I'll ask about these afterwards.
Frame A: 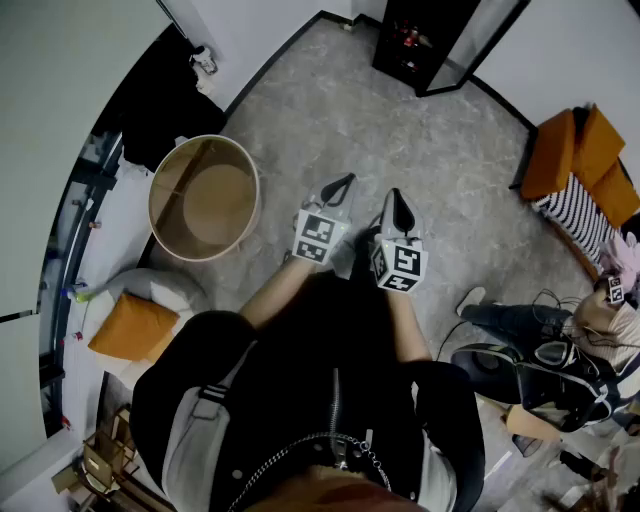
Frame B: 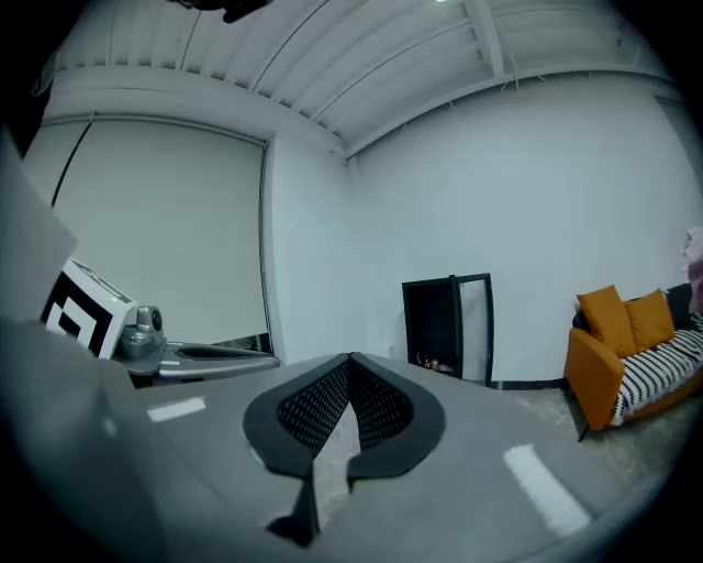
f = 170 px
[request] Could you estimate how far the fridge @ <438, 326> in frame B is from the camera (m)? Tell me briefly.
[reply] It's about 1.32 metres away.
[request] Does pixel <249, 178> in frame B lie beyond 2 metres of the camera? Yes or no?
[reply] No.
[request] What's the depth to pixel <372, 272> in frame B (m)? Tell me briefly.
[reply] Approximately 1.85 metres.
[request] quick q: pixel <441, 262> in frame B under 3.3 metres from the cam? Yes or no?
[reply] Yes.
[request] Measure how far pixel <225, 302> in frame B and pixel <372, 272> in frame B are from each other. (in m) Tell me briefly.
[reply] That's roughly 1.45 metres.
